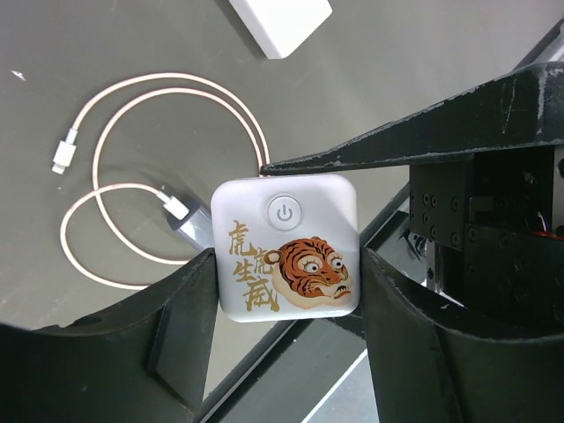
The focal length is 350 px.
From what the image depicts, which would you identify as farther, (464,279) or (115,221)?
(115,221)

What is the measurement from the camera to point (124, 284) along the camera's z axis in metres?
0.270

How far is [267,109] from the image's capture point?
0.281 m

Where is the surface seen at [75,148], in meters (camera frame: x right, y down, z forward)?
(-0.135, -0.041, 0.219)

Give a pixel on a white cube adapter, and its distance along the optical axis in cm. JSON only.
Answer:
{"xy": [280, 24], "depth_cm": 23.3}

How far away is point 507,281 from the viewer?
0.380 feet

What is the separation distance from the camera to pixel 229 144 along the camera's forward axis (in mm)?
275

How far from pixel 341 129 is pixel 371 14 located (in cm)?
10.2

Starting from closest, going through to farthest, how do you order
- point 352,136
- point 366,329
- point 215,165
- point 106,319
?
point 106,319 → point 366,329 → point 215,165 → point 352,136

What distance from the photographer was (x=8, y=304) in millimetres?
234

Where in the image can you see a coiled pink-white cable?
[176, 88]

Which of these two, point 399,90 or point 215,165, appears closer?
point 215,165

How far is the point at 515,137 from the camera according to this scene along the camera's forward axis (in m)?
0.092

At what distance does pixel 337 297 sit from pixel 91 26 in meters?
0.212

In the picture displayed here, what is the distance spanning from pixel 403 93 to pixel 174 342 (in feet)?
1.107

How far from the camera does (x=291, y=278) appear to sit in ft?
0.429

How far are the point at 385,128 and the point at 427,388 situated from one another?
91 mm

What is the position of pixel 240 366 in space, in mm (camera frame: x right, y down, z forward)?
(-50, 166, 370)

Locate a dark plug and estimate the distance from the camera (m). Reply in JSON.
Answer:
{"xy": [187, 222], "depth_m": 0.249}

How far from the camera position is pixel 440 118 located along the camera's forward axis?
11.3cm
